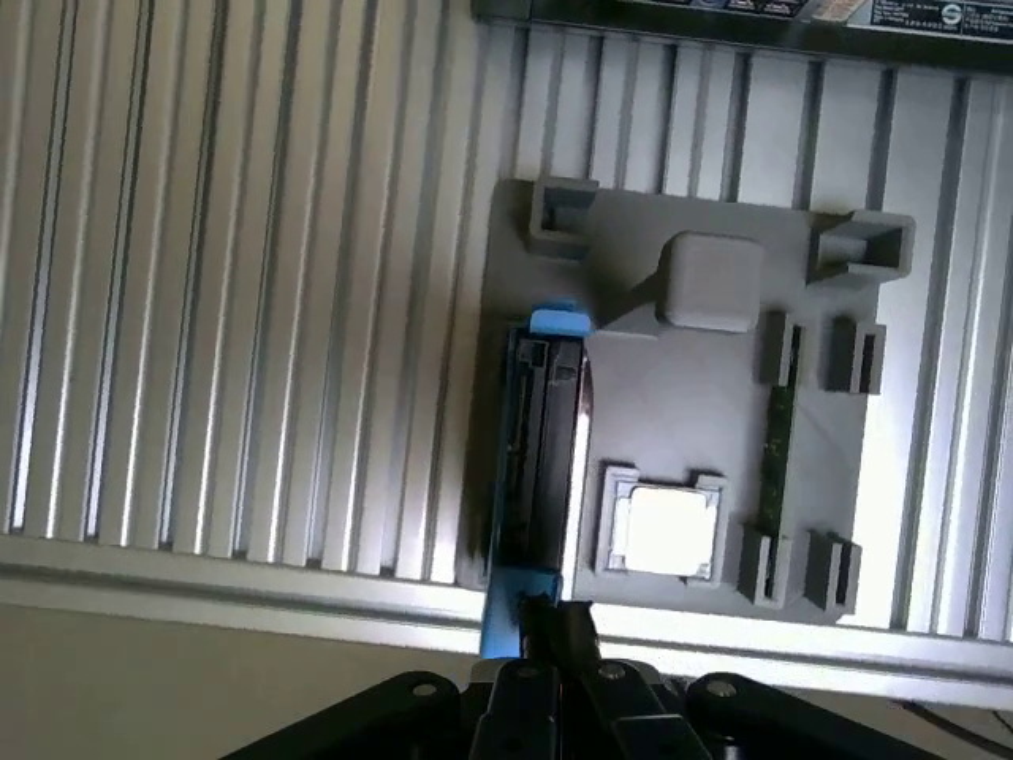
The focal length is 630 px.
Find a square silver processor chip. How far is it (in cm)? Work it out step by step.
Position in the image: (662, 523)
Edge pixels: (613, 524), (714, 535)
Size in pixels = sqrt((714 - 613)**2 + (535 - 524)**2) = 102 px
True size ~ 5.1 cm
Distance = focal length * true size / size in pixels = 630 * 5.1 / 102 = 31.5 cm
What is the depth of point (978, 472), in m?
0.331
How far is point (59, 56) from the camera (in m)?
0.326
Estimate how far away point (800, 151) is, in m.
0.329
